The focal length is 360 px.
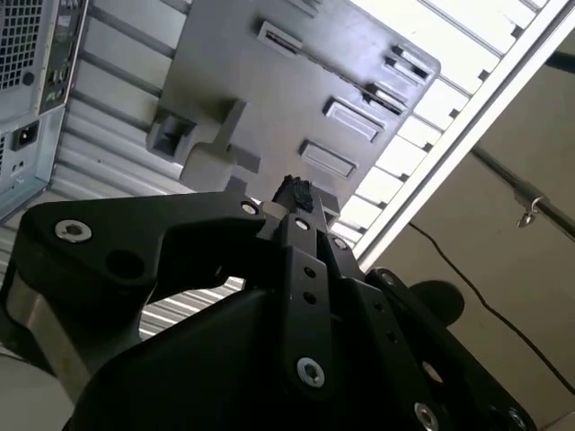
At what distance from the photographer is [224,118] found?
1.128 ft

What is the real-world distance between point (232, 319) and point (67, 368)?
3.1cm

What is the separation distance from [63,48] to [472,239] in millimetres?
1491

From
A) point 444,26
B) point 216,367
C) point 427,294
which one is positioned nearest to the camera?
point 216,367

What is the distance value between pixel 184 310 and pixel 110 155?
0.763 ft

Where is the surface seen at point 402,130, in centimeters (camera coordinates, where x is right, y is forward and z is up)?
(11.6, 35.5, 8.4)

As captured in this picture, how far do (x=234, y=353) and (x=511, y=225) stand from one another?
1600mm

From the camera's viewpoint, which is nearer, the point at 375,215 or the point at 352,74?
the point at 352,74

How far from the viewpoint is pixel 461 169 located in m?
1.259

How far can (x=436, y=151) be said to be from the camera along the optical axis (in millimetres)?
369

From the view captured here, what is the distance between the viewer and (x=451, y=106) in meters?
0.342

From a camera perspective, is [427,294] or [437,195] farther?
[427,294]

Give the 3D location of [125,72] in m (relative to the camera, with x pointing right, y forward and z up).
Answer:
(-0.150, 0.328, 0.132)

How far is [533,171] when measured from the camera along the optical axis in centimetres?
126.5

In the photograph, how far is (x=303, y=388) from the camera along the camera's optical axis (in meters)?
0.059

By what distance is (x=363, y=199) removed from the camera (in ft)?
1.307

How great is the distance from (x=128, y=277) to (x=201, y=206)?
0.032m

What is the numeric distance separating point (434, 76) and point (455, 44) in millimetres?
33

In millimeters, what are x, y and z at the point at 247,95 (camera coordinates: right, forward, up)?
(-36, 332, 111)

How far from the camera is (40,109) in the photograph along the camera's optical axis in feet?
0.966

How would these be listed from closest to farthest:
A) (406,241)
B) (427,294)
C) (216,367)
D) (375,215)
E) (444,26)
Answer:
(216,367) → (444,26) → (375,215) → (406,241) → (427,294)

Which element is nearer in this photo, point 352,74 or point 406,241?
point 352,74

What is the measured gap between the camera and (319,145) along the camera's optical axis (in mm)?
355
